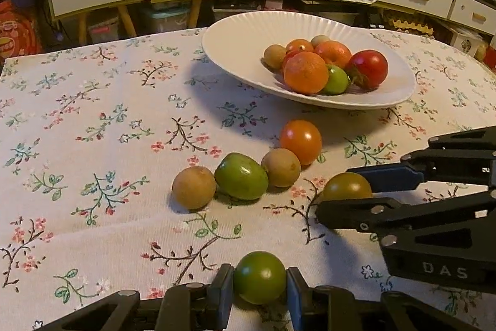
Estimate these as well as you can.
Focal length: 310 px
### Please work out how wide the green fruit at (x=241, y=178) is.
Approx. 3 cm

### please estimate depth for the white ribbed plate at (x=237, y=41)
Approx. 29 cm

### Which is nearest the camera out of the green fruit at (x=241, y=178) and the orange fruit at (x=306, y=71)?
The green fruit

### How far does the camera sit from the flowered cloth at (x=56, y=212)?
Approx. 18 cm

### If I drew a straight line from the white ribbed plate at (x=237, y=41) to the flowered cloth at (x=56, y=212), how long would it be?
Approx. 23 cm

